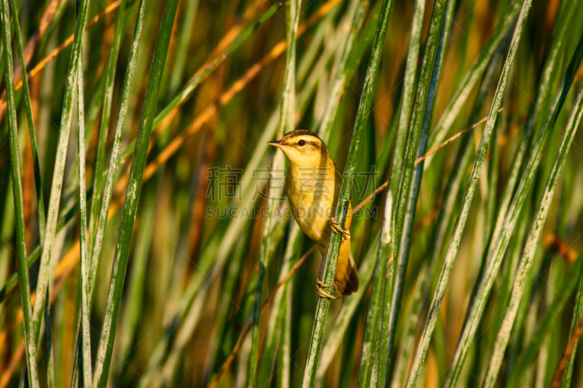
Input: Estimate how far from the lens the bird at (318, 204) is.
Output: The camera is 318 mm from the bird at (318, 204).
